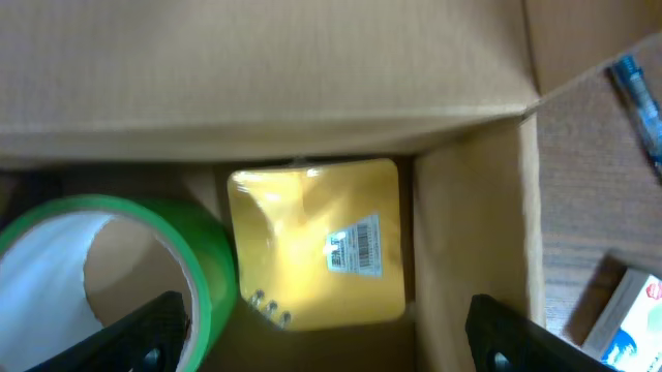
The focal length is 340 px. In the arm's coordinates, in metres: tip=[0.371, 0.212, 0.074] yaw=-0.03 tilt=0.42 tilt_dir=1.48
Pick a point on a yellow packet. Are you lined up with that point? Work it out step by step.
Yellow packet: at (322, 253)
Spot straight below the gripper: (324, 259)
Gap right in the image: about -0.002 m
Gap up in the image: about 0.003 m
Image right, in the arm's axes = (cos(yaw), sin(yaw)) = (cos(-0.03), sin(-0.03)) = (1.000, -0.030)
Image up, in the arm's axes = (-sin(yaw), cos(yaw)) = (0.030, 1.000)
Move = gap right * image right + gap up * image up = -0.002 * (1.000, -0.030) + 0.003 * (0.030, 1.000) = (-0.002, 0.003) m
Target = tip + move = (0.371, 0.212) + (-0.002, 0.003) = (0.369, 0.215) m
Distance to move = sqrt((-0.002)^2 + 0.003^2) = 0.004 m
Lined up (within 0.02 m)? 0.004 < 0.02, so yes
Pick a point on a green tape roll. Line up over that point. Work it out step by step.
Green tape roll: at (212, 270)
Spot straight below the gripper: (324, 259)
Gap right in the image: about -0.047 m
Gap up in the image: about 0.000 m
Image right, in the arm's axes = (cos(yaw), sin(yaw)) = (cos(-0.03), sin(-0.03)) = (1.000, -0.030)
Image up, in the arm's axes = (-sin(yaw), cos(yaw)) = (0.030, 1.000)
Move = gap right * image right + gap up * image up = -0.047 * (1.000, -0.030) + 0.000 * (0.030, 1.000) = (-0.047, 0.001) m
Target = tip + move = (0.371, 0.212) + (-0.047, 0.001) = (0.324, 0.213) m
Distance to move = sqrt((-0.047)^2 + 0.001^2) = 0.047 m
Already lined up (within 0.02 m)? 0.047 >= 0.02, so no
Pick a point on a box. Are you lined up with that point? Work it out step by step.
Box: at (471, 238)
Spot straight below the gripper: (324, 259)
Gap right in the image: about 0.048 m
Gap up in the image: about 0.017 m
Image right, in the arm's axes = (cos(yaw), sin(yaw)) = (cos(-0.03), sin(-0.03)) = (1.000, -0.030)
Image up, in the arm's axes = (-sin(yaw), cos(yaw)) = (0.030, 1.000)
Move = gap right * image right + gap up * image up = 0.048 * (1.000, -0.030) + 0.017 * (0.030, 1.000) = (0.049, 0.016) m
Target = tip + move = (0.371, 0.212) + (0.049, 0.016) = (0.420, 0.228) m
Distance to move = sqrt(0.049^2 + 0.016^2) = 0.052 m
Lined up (within 0.02 m)? 0.052 >= 0.02, so no
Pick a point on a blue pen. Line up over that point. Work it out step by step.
Blue pen: at (636, 88)
Spot straight below the gripper: (324, 259)
Gap right in the image: about 0.161 m
Gap up in the image: about 0.087 m
Image right, in the arm's axes = (cos(yaw), sin(yaw)) = (cos(-0.03), sin(-0.03)) = (1.000, -0.030)
Image up, in the arm's axes = (-sin(yaw), cos(yaw)) = (0.030, 1.000)
Move = gap right * image right + gap up * image up = 0.161 * (1.000, -0.030) + 0.087 * (0.030, 1.000) = (0.164, 0.082) m
Target = tip + move = (0.371, 0.212) + (0.164, 0.082) = (0.535, 0.294) m
Distance to move = sqrt(0.164^2 + 0.082^2) = 0.183 m
Already lined up (within 0.02 m)? 0.183 >= 0.02, so no
